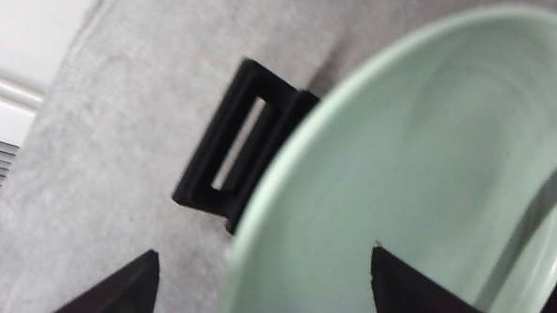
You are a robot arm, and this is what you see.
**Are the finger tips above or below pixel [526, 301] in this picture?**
Above.

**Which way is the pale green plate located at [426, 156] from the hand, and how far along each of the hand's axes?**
Right 6 cm, up 2 cm, forward 4 cm.

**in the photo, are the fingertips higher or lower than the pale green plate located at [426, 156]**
Lower.

